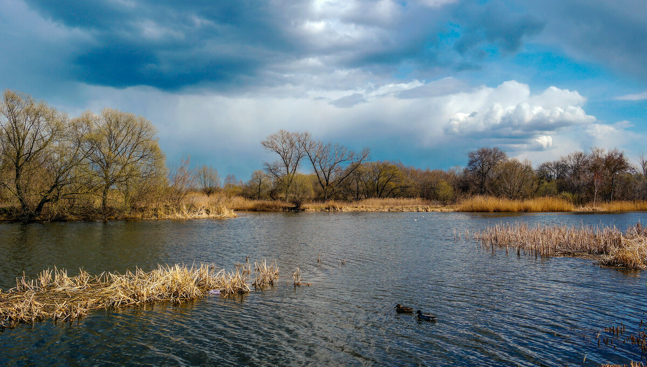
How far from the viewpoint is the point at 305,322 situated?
7676 millimetres

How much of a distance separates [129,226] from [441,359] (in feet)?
92.4

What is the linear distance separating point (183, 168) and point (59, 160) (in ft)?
34.7

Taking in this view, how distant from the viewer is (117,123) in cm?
3341

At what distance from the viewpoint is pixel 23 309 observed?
7.48 metres

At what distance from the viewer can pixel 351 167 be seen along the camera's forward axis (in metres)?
65.8

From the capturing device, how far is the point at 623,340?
21.6ft

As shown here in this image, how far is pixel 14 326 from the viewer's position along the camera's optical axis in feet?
23.4

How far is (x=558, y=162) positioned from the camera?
7644cm

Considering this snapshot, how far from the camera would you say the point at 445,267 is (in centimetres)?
1312

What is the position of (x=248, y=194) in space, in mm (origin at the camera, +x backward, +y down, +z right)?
(-65375, 2009, -14013)

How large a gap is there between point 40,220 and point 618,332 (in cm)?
3889

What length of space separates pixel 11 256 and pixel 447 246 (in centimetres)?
1976

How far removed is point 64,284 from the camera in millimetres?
9016

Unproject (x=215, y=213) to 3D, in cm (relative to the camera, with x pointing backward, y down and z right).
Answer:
(-3878, 334, -1189)

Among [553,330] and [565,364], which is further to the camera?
[553,330]

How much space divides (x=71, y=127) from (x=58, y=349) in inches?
1246

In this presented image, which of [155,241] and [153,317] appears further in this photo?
[155,241]

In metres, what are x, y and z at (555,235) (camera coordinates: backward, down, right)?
(-17.34, 2.58, 11.45)

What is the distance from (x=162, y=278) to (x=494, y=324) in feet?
26.5

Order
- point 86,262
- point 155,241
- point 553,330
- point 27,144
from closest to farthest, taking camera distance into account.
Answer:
point 553,330
point 86,262
point 155,241
point 27,144

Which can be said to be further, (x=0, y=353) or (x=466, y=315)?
(x=466, y=315)

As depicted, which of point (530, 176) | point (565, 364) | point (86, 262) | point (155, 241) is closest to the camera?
point (565, 364)
